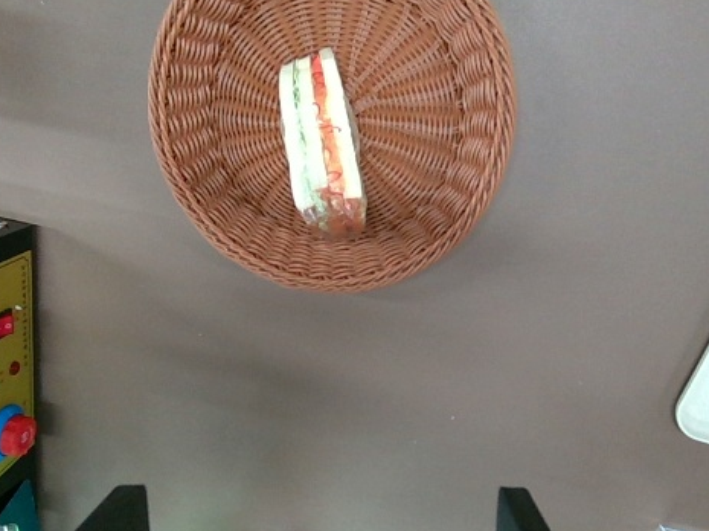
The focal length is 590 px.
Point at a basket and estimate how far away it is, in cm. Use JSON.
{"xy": [452, 115], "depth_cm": 50.1}
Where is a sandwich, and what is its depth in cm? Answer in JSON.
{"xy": [324, 145], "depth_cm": 43.3}
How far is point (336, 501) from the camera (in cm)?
67.1
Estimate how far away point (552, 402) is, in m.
0.60
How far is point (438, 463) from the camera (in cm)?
64.2
